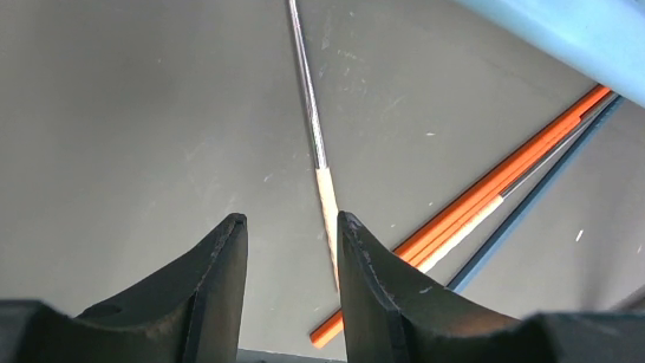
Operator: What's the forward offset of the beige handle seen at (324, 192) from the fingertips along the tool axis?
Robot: 2.0 inches
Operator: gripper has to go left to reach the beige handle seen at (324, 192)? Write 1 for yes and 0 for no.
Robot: 0
